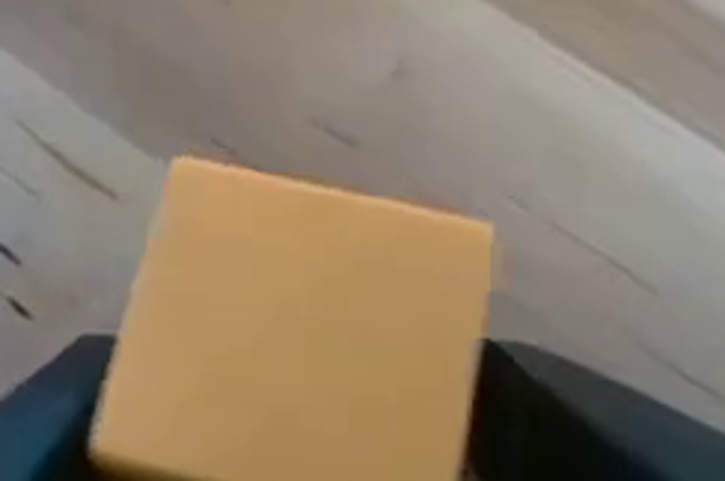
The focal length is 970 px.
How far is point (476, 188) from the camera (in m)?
0.121
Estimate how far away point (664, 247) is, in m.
0.118
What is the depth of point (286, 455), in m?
0.083
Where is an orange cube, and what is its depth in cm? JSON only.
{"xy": [286, 396], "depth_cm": 8.5}
